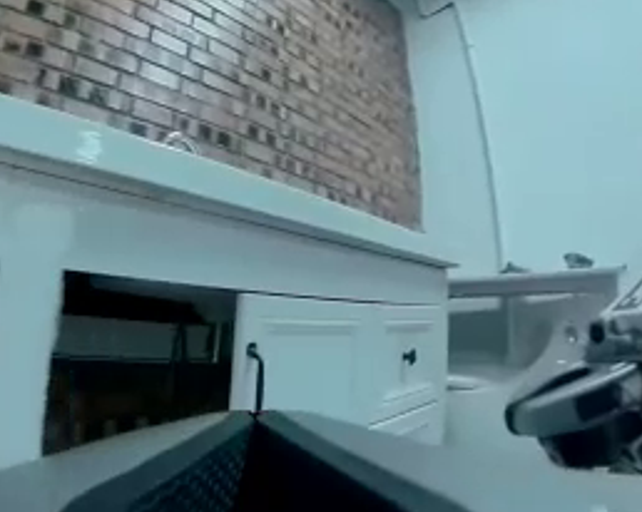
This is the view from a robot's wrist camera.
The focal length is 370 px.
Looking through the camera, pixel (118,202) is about 14.0in away.
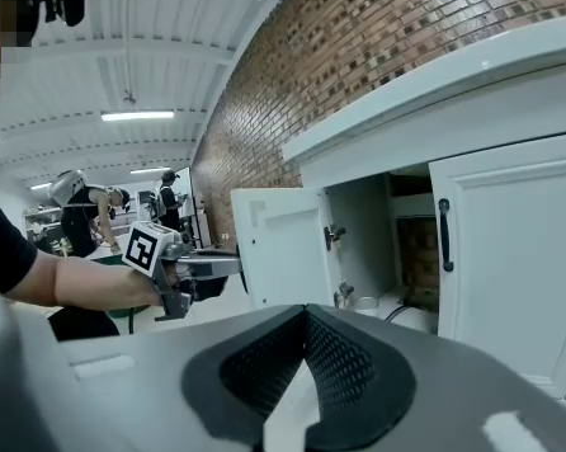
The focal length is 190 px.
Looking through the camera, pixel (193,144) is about 175.6in away.
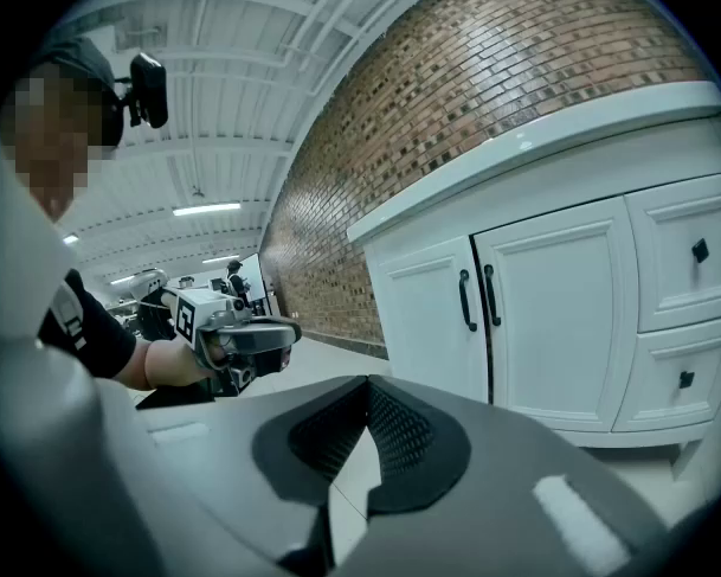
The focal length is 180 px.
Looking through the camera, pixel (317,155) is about 63.4in away.
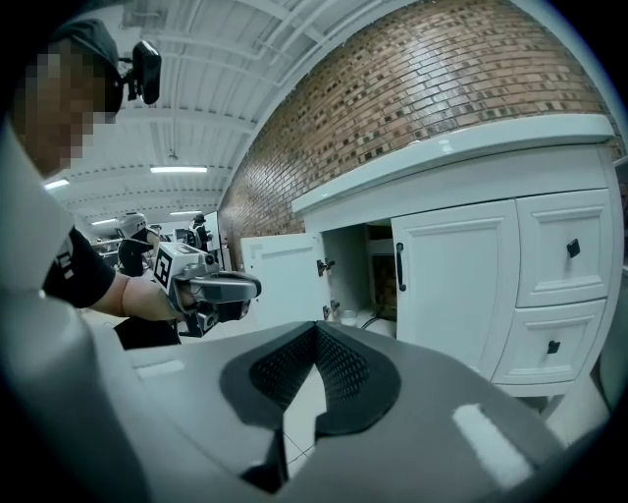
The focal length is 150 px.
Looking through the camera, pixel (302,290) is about 19.4in away.
